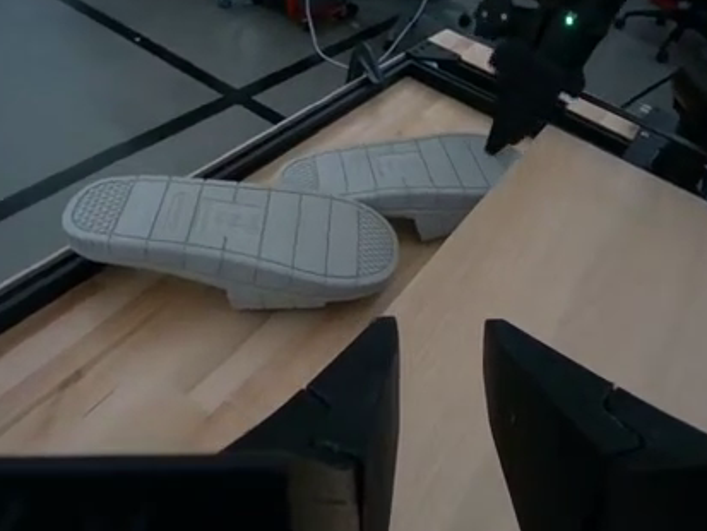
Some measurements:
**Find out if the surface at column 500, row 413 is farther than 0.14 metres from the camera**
no

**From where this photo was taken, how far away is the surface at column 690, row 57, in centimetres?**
Close to 57.2 centimetres.

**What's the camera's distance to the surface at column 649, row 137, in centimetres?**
68.8 centimetres.

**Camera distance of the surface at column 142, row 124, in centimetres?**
The camera is 211.5 centimetres from the surface at column 142, row 124.

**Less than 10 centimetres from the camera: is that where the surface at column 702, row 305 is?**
no

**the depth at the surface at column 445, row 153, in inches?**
The depth is 20.7 inches.

